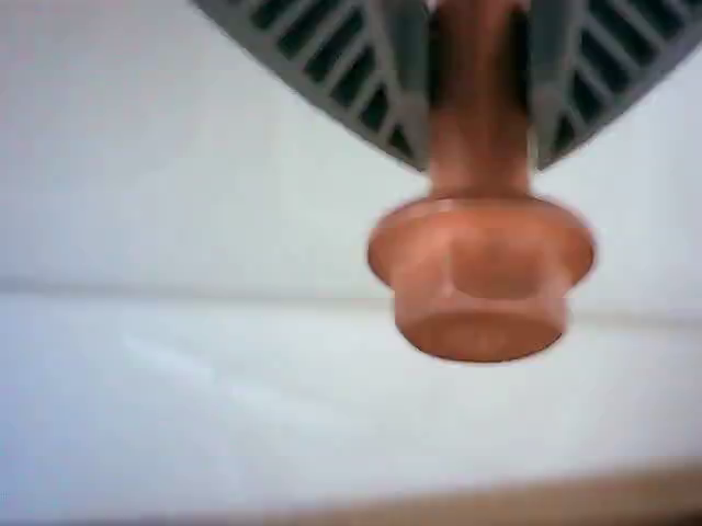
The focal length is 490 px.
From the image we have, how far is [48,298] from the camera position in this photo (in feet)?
0.625

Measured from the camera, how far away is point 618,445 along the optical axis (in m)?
0.230

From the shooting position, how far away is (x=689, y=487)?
0.237 metres

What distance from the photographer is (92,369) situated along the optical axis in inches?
7.61

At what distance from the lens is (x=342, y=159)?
206 mm

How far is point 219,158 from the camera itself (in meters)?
0.198

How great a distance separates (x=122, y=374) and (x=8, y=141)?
0.320ft

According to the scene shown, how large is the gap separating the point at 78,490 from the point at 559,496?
0.205m

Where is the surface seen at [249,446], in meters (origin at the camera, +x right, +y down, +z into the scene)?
(-0.041, 0.075, 0.204)

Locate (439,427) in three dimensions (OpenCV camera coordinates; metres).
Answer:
(0.039, 0.072, 0.216)

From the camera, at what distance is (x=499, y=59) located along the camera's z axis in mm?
80

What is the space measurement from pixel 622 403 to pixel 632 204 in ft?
0.302

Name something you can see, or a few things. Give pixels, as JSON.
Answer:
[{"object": "smooth copper bolt", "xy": [482, 275]}]

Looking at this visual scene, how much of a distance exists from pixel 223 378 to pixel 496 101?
0.161m

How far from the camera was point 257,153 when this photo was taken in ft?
0.658
